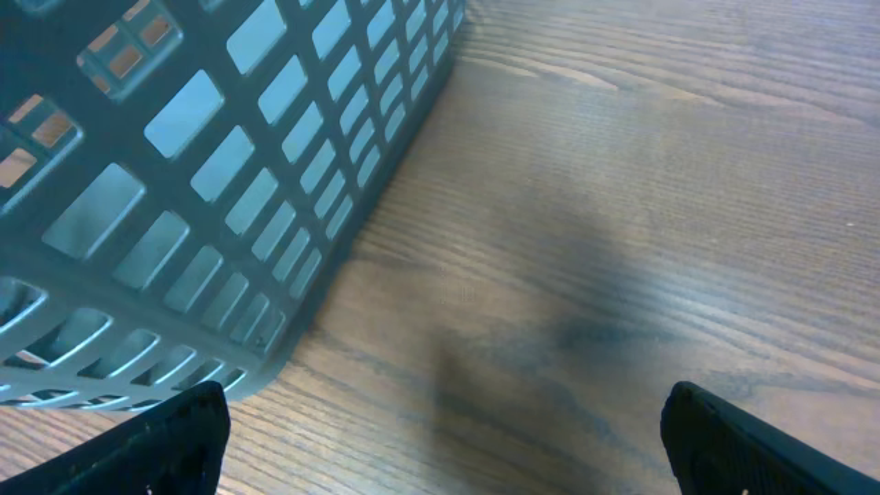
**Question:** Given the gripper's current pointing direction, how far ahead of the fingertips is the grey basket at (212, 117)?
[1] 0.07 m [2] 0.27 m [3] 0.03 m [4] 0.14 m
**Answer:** [1]

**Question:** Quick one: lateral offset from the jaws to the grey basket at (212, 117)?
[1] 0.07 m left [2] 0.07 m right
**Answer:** [1]

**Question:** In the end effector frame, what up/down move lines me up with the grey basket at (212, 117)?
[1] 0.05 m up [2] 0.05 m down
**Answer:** [1]

